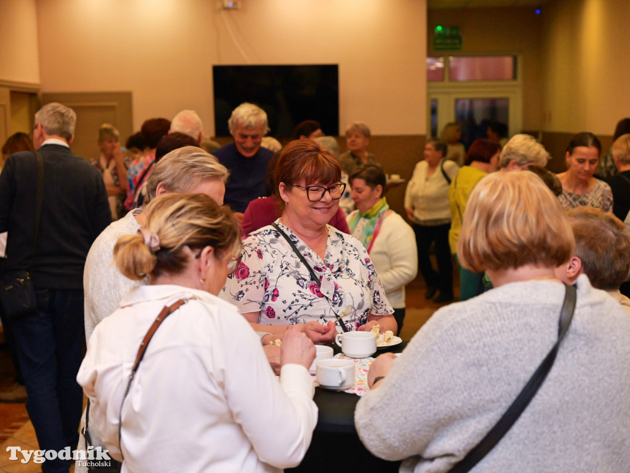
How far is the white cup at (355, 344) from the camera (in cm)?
193.9
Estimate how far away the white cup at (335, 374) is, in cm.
168.4
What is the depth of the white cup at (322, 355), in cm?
189.8
